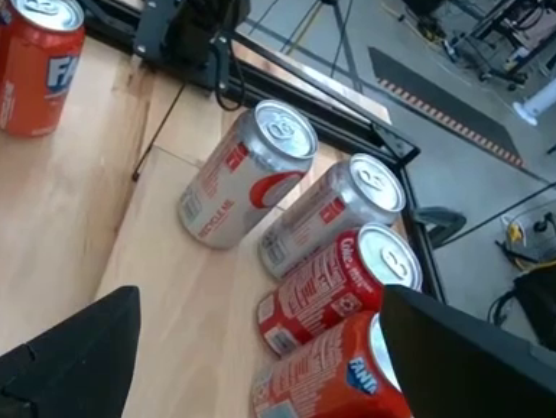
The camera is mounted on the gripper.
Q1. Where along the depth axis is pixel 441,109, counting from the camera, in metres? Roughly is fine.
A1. Approx. 3.44 metres

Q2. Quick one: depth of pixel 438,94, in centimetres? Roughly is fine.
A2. Approx. 355 centimetres

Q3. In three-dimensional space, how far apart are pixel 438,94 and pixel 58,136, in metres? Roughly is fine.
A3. Approx. 3.49 metres

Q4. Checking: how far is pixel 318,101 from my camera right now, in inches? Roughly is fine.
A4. Approx. 29 inches

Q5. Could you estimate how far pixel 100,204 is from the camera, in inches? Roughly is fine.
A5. Approx. 16 inches

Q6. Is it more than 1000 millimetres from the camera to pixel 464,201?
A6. Yes

